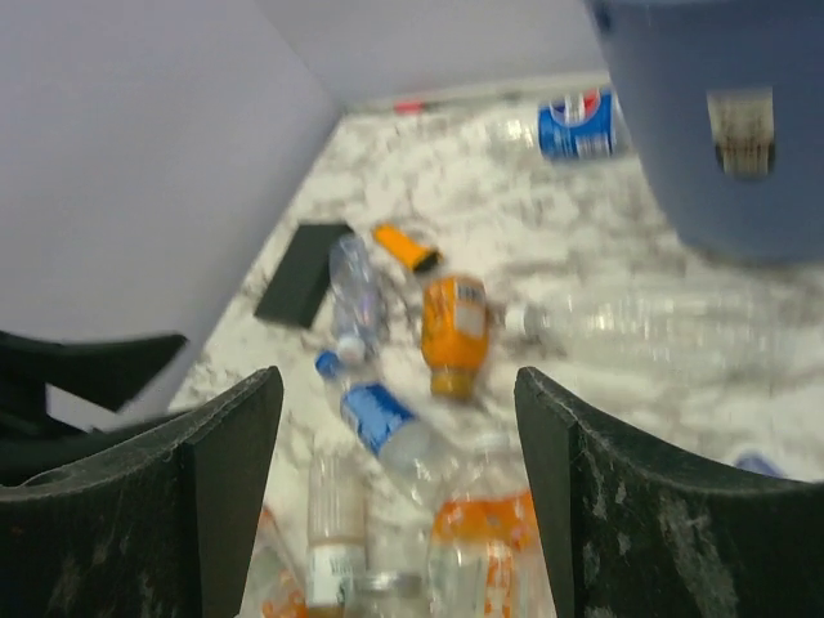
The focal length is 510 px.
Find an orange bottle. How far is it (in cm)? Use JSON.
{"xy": [456, 316], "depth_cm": 47.7}
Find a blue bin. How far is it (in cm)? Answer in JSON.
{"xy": [719, 77], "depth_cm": 25.5}
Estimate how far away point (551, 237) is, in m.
0.54
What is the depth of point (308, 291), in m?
0.66
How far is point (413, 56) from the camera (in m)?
0.75
